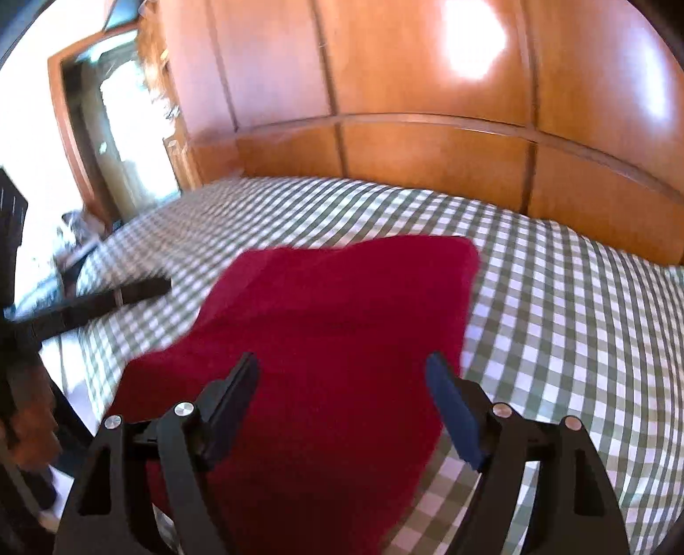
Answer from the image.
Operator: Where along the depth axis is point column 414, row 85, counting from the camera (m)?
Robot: Maybe 0.372m.
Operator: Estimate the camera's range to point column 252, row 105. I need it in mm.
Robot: Around 601mm.
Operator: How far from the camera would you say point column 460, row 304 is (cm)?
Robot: It's roughly 20.6cm from the lens.
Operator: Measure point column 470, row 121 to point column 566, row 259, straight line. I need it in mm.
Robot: Roughly 266mm.
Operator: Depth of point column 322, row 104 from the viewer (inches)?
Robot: Roughly 19.6in from the viewpoint.
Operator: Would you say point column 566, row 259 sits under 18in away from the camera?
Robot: yes
